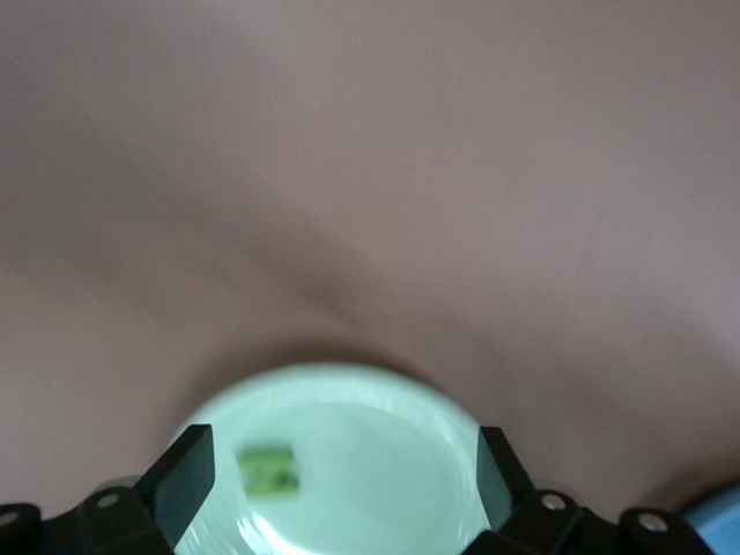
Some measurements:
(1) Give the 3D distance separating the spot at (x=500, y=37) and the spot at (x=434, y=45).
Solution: 3.1 centimetres
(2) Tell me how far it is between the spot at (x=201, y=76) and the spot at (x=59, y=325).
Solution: 15.4 centimetres
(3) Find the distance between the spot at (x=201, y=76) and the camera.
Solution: 20.9 centimetres
